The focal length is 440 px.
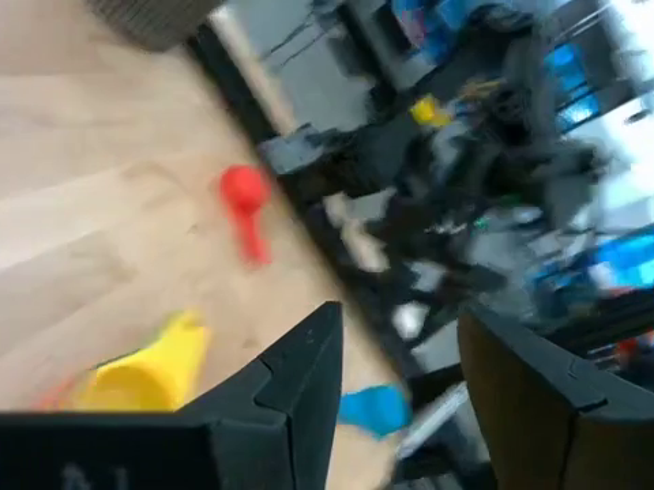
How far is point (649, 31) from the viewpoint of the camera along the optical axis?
353.0 cm

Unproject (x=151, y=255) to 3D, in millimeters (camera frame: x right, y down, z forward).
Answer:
(-158, 9, 413)

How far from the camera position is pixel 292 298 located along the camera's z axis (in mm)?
554

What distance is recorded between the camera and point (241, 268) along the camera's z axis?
50.3 cm

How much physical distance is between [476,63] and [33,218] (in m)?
0.533

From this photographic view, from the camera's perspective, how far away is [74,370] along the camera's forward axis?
0.319m

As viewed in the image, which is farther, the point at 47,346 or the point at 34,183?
the point at 34,183

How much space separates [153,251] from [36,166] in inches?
4.35

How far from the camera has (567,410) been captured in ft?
0.189

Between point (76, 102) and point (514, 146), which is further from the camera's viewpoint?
point (76, 102)

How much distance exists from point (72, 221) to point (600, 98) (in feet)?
15.478

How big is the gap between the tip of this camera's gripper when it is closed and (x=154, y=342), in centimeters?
24.8

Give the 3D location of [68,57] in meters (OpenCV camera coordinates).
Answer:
(-0.243, -0.177, 0.435)

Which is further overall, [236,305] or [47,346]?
[236,305]

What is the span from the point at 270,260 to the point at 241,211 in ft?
0.224

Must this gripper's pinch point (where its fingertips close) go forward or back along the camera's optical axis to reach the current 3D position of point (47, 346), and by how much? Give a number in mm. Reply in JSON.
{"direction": "forward", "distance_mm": 204}

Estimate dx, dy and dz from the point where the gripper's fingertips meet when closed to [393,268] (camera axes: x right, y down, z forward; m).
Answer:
(0.048, 0.004, 0.330)

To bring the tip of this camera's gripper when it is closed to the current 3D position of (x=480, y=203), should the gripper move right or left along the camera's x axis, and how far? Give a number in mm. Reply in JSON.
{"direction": "right", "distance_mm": 121}

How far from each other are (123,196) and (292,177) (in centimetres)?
26.5

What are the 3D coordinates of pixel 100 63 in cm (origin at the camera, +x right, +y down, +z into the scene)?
(-22.9, -18.5, 46.6)

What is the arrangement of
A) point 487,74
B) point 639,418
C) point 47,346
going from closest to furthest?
point 639,418 < point 47,346 < point 487,74

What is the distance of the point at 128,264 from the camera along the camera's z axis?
39.1cm

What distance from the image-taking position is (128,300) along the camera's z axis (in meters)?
0.375

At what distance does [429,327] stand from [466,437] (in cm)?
45.0

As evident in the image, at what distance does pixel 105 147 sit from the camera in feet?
1.389

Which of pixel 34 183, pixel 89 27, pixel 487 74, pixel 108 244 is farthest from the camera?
pixel 487 74

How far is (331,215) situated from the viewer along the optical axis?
683 mm
